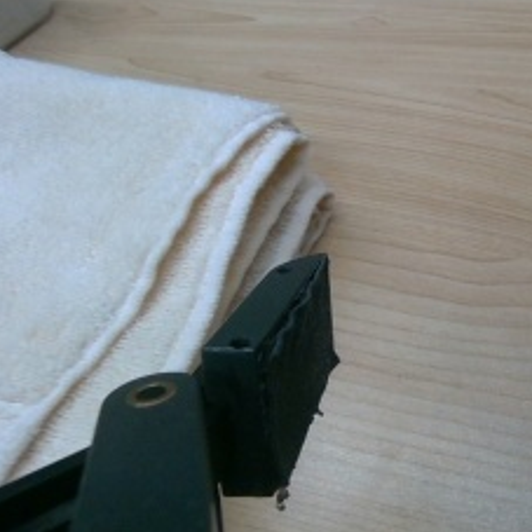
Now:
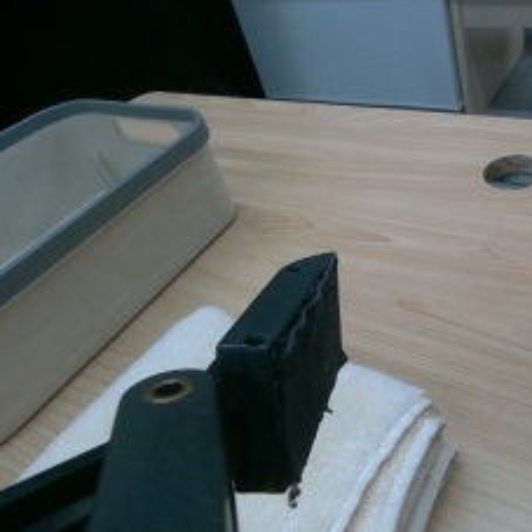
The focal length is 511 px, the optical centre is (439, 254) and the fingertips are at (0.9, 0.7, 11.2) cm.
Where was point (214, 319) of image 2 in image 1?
out of view
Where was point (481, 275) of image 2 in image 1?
[366, 41]
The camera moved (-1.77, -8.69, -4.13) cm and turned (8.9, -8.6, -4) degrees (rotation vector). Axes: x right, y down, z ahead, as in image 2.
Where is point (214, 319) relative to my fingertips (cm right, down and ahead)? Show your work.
In image 1: out of view, so can't triangulate
Estimated depth ≈ 26.2 cm
Right of the camera = (x - centre x) · depth / focal length = (214 - 439) · 26.2 / 511 = -11.5 cm
Down from the camera = (y - centre y) · depth / focal length = (319 - 254) · 26.2 / 511 = 3.3 cm
From the fingertips = (right, down, depth) - fingertips = (-11.5, 3.3, 26.2) - (0.9, 0.7, 11.2) = (-12.4, 2.6, 15.0) cm
Would closing now pinch that exact spot? no
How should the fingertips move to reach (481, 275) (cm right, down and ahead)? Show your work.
In image 1: (366, 41)
Lens distortion: small
With the camera's turn undone = (366, 41) rotated by (-8.9, 8.6, 4) degrees = (456, 129)
Disparity in y = 129 - 275 = -146 px
Pixels from centre = 129 - 254 = -125 px
Depth = (focal length · move down - pixels from centre · move ahead) / disparity = (511 · (-8.69) - (-125) · (-4.13)) / (-146) = (-4440.59 - 516.25) / (-146) = -4956.84 / (-146) = 34.0 cm
Right of the camera = (x - centre x) · depth / focal length = (481 - 439) · 34.0 / 511 = 2.8 cm
Down from the camera = (y - centre y) · depth / focal length = (275 - 254) · 34.0 / 511 = 1.4 cm
From the fingertips = (right, down, depth) - fingertips = (2.8, 1.4, 34.0) - (0.9, 0.7, 11.2) = (1.9, 0.7, 22.8) cm
Would closing now pinch that exact spot? no
